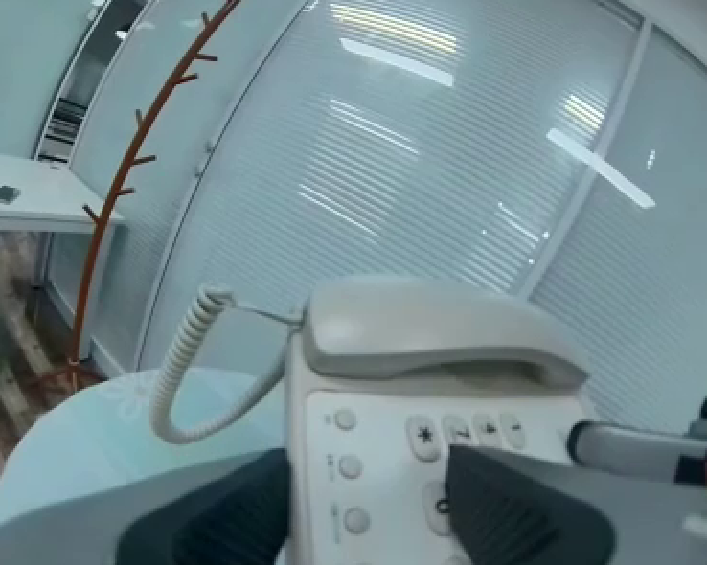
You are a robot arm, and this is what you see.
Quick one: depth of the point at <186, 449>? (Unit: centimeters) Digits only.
43.2
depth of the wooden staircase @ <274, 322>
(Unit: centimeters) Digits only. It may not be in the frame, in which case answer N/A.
N/A
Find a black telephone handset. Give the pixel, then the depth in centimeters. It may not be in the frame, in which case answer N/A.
N/A
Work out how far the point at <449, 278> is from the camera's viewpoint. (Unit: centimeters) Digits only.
76.8
